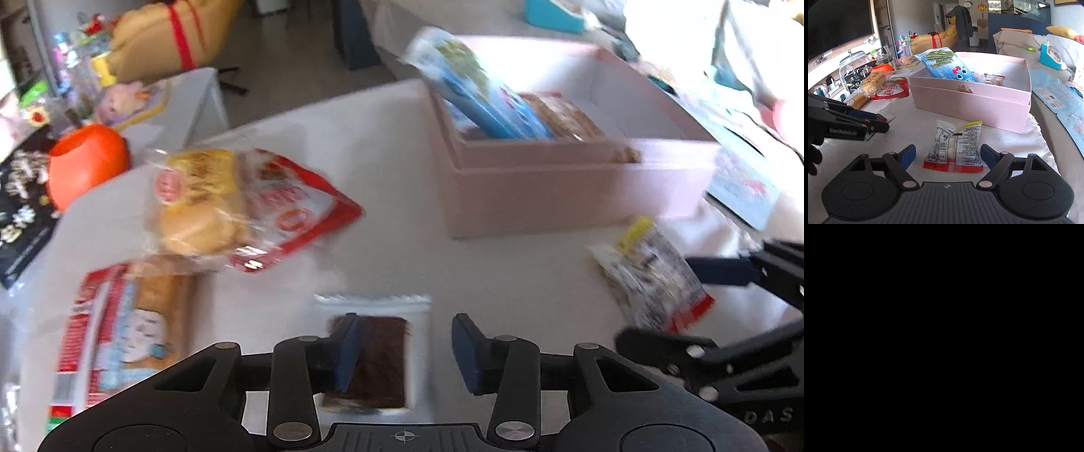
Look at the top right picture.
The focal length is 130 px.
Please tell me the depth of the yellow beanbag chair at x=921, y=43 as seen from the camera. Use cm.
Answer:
That's 153.3 cm.
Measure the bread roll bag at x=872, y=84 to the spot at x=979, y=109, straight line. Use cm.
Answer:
24.5 cm
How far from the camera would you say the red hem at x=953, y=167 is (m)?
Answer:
It's about 0.140 m away.
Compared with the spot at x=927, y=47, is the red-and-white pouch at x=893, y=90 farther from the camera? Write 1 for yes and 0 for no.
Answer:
0
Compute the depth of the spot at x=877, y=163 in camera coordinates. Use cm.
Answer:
Around 7.4 cm.
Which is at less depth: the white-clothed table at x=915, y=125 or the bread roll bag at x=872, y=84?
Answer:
the white-clothed table
